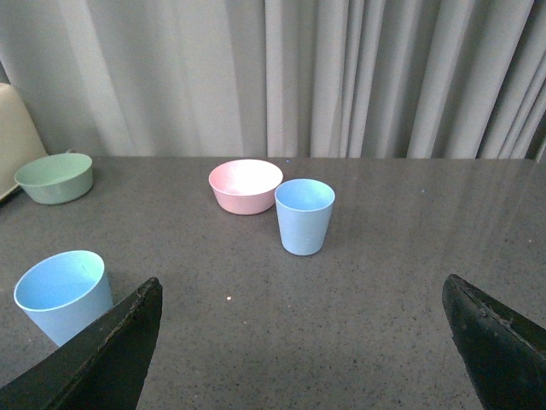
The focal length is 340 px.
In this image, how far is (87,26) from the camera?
59.2 centimetres

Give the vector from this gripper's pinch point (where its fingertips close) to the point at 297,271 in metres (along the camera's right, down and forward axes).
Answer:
(0.023, 0.057, 0.337)

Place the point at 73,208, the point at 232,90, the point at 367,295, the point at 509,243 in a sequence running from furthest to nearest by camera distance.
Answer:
the point at 232,90, the point at 73,208, the point at 509,243, the point at 367,295

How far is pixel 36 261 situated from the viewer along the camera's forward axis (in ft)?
1.489

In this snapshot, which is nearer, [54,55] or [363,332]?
[363,332]

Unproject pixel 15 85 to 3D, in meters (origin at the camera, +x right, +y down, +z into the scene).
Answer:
(-0.517, -0.247, 0.676)

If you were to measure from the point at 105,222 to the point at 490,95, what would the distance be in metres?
0.709

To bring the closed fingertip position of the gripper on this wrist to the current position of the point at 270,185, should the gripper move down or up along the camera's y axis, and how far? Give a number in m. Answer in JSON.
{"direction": "up", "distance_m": 0.063}

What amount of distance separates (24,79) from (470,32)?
0.843m

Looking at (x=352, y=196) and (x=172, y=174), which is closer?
(x=352, y=196)

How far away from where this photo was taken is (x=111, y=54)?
2.043 ft

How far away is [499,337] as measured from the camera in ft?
0.253

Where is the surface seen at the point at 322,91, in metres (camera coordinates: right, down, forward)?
(0.092, -0.221, 0.640)

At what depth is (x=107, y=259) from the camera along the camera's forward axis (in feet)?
1.504

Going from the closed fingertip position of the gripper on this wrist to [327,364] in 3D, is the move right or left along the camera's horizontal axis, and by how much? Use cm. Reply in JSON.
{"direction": "right", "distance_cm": 4.5}

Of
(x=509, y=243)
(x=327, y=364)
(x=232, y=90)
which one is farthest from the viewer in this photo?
(x=232, y=90)

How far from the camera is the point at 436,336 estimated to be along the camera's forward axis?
1.169ft

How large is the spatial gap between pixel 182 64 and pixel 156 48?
0.173ft

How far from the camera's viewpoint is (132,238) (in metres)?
0.494

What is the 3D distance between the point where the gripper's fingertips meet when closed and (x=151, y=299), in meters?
0.042

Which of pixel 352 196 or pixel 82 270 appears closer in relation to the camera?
pixel 82 270

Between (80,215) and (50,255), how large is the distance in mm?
96

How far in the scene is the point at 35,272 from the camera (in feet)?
1.090

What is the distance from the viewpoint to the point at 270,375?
0.322m

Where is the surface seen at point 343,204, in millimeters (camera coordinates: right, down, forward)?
(118, -7, 571)

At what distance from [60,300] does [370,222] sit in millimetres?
421

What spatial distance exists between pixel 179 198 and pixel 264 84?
0.270 meters
